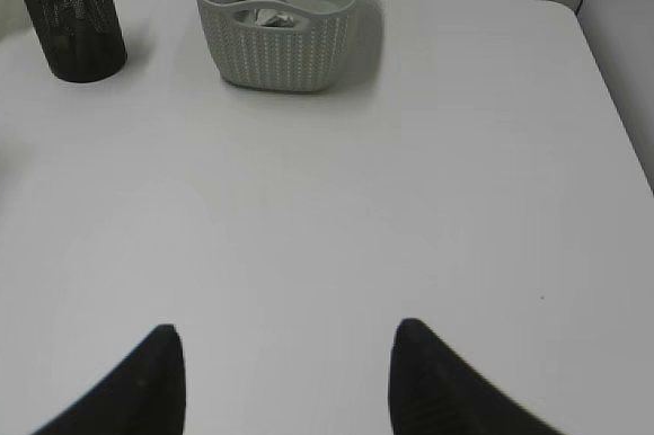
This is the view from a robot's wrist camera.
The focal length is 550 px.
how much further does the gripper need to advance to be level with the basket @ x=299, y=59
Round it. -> 0.42 m
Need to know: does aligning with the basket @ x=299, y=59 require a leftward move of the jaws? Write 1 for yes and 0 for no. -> 0
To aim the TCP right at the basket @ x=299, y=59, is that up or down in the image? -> up
